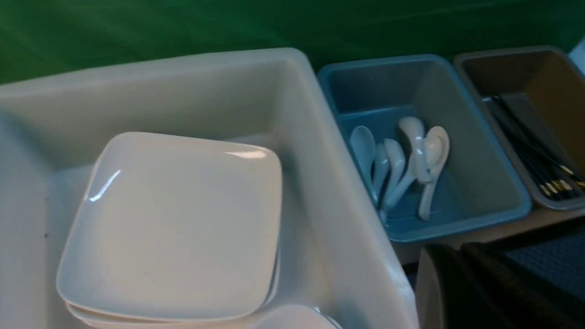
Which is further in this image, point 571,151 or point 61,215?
point 571,151

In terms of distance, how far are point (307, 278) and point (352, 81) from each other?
0.312 m

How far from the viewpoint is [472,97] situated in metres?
0.656

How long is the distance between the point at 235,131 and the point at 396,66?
27.1 cm

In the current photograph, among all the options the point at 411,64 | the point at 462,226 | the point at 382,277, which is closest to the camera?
the point at 382,277

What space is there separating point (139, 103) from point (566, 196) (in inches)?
25.46

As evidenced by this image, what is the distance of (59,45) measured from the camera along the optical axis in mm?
490

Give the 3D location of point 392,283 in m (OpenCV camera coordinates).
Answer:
(0.098, 0.113, 0.411)

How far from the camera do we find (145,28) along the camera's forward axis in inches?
19.68

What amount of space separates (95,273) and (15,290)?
7.5 centimetres

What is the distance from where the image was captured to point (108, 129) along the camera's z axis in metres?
0.552

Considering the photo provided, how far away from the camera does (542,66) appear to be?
0.737 m

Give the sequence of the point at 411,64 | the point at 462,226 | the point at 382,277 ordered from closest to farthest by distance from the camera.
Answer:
1. the point at 382,277
2. the point at 462,226
3. the point at 411,64

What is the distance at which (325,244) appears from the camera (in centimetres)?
54.6

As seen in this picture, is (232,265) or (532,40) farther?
(532,40)

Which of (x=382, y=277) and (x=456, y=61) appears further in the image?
(x=456, y=61)

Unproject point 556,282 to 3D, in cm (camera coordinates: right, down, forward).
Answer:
(36.1, 15.6, 57.0)

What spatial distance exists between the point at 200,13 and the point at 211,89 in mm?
95

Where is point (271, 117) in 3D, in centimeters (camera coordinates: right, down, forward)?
(-3.4, -8.0, 62.8)

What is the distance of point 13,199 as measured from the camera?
17.56 inches

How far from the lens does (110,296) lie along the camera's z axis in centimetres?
45.0

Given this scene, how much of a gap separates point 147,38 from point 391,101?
0.402m

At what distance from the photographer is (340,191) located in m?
0.482
